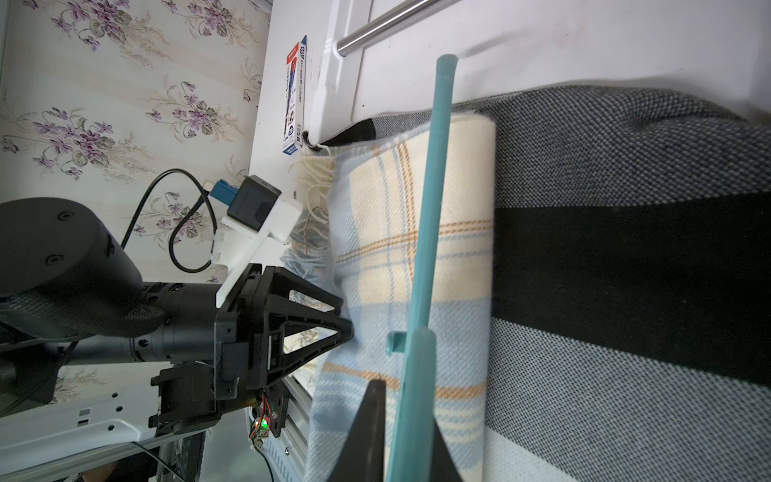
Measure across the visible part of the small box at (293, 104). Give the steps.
True span ≈ 18.5 cm
Endpoints: (292, 153), (296, 43)
Apparent span = √((296 - 292)² + (153 - 43)²) = 110 px
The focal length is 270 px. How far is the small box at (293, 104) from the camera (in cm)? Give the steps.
Depth = focal length · true span / apparent span = 270 · 18.5 / 110 = 45.4 cm
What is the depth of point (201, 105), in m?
0.622
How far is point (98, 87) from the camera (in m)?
0.514
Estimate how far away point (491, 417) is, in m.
0.189
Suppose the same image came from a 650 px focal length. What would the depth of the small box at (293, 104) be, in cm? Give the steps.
Depth = focal length · true span / apparent span = 650 · 18.5 / 110 = 109.3 cm
